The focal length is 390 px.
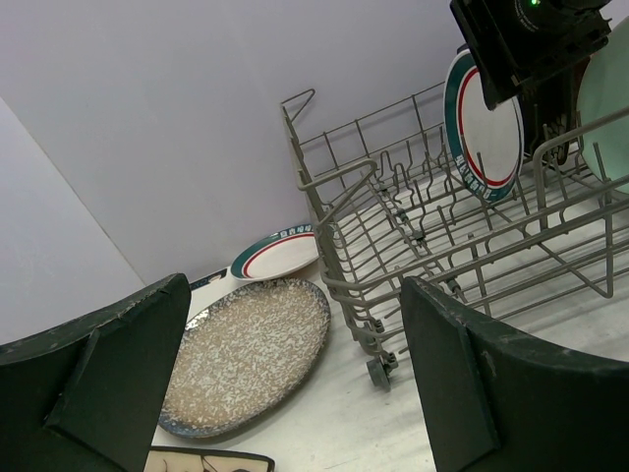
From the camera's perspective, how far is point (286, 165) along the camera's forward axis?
720 mm

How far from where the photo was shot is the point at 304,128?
2.273 ft

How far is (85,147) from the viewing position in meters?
0.656

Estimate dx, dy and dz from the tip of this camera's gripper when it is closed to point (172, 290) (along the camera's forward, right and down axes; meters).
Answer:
(-0.018, -0.041, 0.001)

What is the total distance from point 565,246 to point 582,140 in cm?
15.3

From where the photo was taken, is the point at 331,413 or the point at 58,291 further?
the point at 58,291

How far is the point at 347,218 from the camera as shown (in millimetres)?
734

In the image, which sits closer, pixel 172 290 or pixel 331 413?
pixel 172 290

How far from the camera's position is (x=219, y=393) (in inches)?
19.06

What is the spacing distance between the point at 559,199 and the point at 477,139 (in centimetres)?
13.8

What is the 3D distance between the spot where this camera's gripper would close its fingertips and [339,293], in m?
0.192

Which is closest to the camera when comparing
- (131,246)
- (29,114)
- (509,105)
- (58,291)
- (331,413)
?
(331,413)

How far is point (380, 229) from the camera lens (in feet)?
2.130

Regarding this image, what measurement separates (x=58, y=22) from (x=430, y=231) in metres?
0.638

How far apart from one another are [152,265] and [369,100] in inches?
20.59

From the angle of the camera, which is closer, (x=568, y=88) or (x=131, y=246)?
(x=568, y=88)

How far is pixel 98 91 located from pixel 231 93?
0.213m

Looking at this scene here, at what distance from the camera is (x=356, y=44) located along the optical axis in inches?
25.14

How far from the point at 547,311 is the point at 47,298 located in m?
0.623

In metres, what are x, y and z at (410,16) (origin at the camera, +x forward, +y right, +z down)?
(0.626, 0.169, -0.366)

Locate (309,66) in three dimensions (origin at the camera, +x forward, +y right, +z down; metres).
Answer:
(0.646, 0.003, -0.291)

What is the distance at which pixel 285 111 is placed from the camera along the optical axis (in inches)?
25.48

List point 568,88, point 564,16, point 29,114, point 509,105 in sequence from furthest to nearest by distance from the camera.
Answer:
point 29,114, point 568,88, point 509,105, point 564,16

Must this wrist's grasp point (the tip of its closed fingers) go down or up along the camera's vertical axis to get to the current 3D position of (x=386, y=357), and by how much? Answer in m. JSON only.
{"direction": "down", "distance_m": 0.102}

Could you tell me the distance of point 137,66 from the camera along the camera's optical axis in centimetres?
61.3

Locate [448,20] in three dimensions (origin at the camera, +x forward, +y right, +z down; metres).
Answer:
(0.636, 0.236, -0.366)

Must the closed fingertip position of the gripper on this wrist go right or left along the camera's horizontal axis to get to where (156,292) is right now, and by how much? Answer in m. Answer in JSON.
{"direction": "left", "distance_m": 0.042}
